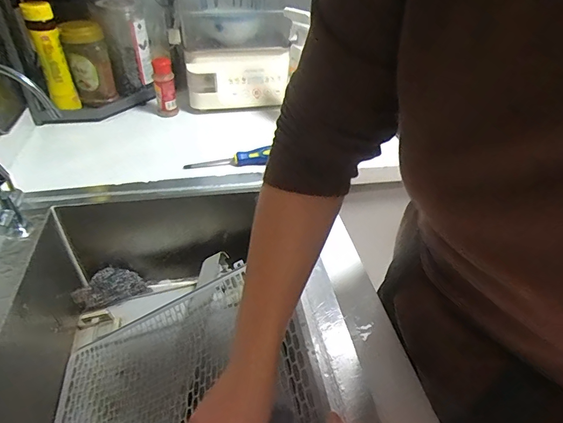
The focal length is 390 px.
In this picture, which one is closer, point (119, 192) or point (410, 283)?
point (410, 283)

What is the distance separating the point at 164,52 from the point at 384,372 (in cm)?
92.2

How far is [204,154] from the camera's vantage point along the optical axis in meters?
1.014

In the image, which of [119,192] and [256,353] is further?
[119,192]

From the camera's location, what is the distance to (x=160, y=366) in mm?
602

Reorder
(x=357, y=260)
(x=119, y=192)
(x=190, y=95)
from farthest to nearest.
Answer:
(x=190, y=95) > (x=119, y=192) > (x=357, y=260)

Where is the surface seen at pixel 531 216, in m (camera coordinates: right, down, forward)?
(0.121, 0.002, 0.190)

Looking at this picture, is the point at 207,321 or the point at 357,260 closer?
the point at 357,260

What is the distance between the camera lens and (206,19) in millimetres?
882

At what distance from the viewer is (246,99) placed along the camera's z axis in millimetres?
964

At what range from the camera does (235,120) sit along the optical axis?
99.2 cm

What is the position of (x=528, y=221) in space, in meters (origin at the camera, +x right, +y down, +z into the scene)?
(0.121, 0.005, 0.192)

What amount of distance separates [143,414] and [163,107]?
0.658m

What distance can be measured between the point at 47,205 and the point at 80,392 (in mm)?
312

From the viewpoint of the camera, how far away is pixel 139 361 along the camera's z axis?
622mm

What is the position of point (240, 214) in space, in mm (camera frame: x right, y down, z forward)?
(-82, 5, 776)

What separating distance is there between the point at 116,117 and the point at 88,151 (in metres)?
0.110

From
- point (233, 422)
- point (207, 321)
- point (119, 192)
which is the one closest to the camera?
point (233, 422)

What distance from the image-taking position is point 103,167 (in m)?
0.901

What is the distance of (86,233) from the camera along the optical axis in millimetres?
742

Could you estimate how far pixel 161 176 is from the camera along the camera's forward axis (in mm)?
1008

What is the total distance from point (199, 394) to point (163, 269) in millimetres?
322
